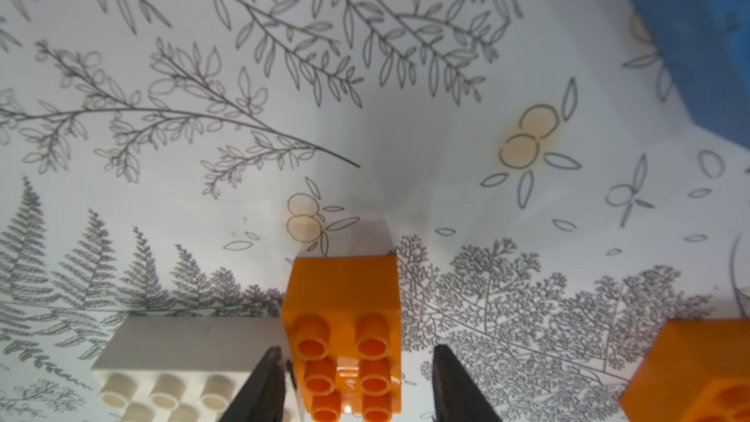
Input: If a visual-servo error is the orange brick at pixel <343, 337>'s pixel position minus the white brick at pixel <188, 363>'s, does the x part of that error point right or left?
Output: right
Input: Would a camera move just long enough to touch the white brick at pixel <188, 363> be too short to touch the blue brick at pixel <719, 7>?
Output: no
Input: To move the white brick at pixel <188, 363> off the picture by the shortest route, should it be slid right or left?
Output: left
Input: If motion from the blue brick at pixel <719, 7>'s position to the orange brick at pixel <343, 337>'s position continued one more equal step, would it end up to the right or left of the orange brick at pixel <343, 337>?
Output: left
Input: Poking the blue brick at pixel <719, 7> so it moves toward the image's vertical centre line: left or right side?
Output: right
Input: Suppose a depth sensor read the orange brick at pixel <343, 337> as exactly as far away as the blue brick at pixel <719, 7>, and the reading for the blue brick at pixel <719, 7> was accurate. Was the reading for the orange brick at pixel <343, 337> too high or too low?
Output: too low
